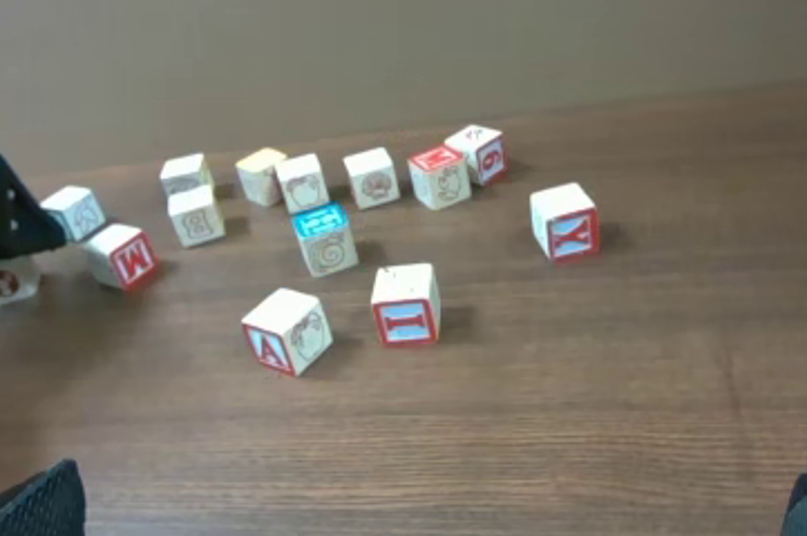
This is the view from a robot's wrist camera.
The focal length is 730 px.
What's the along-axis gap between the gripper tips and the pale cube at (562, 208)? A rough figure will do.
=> Approx. 30 cm
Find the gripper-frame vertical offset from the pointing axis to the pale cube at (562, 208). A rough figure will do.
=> Down: 8 cm
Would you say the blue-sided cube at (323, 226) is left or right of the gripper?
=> Left
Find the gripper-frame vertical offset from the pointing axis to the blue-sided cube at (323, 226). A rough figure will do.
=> Down: 10 cm
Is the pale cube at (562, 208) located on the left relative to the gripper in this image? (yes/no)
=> No
